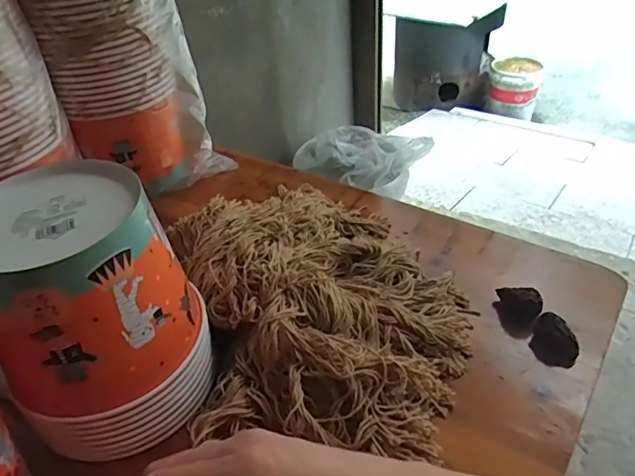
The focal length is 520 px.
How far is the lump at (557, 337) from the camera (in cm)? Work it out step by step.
Edge pixels: (552, 312), (552, 366)
Real size ≈ 4.9 cm
Size in the image = 366 - 312 = 54 px
Depth = focal length · real size / size in the image = 520 · 4.9 / 54 = 47.2 cm
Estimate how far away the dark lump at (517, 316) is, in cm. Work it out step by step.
Edge pixels: (518, 287), (518, 338)
Real size ≈ 4.9 cm
Size in the image = 338 - 287 = 51 px
Depth = focal length · real size / size in the image = 520 · 4.9 / 51 = 50.0 cm
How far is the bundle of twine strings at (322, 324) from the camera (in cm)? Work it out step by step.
Edge pixels: (207, 314), (479, 314)
Real size ≈ 26.0 cm
Size in the image = 479 - 207 = 272 px
Depth = focal length · real size / size in the image = 520 · 26.0 / 272 = 49.7 cm
